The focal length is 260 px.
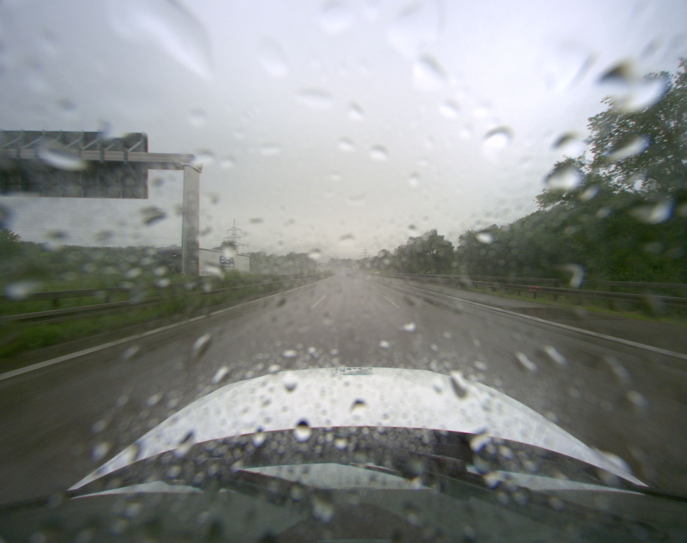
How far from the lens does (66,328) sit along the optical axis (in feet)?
19.2

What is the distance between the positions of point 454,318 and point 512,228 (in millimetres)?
62333

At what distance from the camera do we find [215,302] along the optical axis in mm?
12054

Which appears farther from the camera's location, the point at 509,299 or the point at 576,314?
the point at 509,299

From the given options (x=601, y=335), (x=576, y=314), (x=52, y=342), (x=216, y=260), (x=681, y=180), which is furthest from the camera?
(x=216, y=260)

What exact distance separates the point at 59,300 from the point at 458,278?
25.2m

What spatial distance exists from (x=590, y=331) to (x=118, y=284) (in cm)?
1485

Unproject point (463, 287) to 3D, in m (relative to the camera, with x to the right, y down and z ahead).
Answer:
(9.68, 1.46, 21.50)

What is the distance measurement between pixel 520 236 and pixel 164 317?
6715 centimetres

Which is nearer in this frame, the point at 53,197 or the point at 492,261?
the point at 53,197

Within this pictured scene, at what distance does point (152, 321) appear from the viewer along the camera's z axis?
8.16m

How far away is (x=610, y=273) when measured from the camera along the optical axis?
71.6 feet

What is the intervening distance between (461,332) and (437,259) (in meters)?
48.3

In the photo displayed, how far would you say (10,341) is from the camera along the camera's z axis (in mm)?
4881

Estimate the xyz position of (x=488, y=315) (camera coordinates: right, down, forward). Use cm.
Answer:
(498, 158, 911)

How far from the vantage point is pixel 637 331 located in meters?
6.50

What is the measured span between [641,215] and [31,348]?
35808 mm

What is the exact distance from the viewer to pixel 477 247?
191 ft

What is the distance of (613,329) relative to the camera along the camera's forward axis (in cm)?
657

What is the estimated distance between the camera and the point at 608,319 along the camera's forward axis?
26.8 ft

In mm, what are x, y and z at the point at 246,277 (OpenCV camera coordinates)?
(-6957, 524, 17627)

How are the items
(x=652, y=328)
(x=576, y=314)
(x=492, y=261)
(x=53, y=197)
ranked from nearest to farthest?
(x=652, y=328)
(x=576, y=314)
(x=53, y=197)
(x=492, y=261)

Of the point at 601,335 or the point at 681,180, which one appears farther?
the point at 681,180
